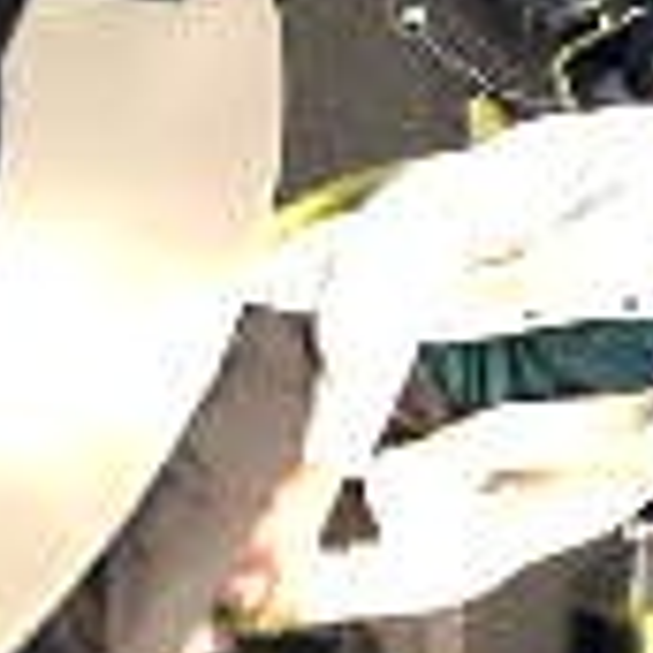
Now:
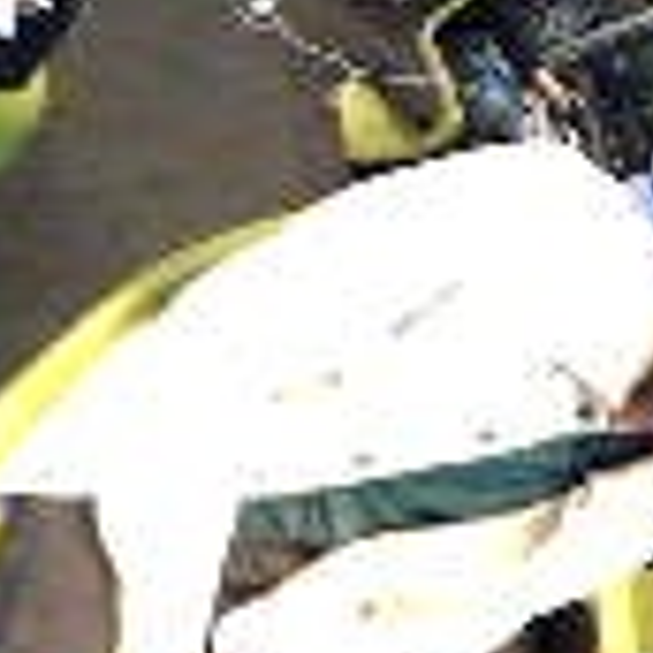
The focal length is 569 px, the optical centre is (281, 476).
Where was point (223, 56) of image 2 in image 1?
[374, 57]
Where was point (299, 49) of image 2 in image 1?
[441, 61]
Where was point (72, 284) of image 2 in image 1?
hidden
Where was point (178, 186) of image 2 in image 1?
[328, 154]
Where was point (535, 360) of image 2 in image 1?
out of view
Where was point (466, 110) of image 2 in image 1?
hidden
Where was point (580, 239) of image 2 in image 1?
out of view
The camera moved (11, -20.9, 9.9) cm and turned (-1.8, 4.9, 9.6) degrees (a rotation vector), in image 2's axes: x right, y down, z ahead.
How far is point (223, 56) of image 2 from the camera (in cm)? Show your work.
Match in image 1: (374, 57)
Lens distortion: too large to triangulate
Depth by eye ~ 147.7 cm
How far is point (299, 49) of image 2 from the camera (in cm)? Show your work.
Match in image 1: (441, 61)
Lens distortion: too large to triangulate
Depth by eye ~ 175.5 cm
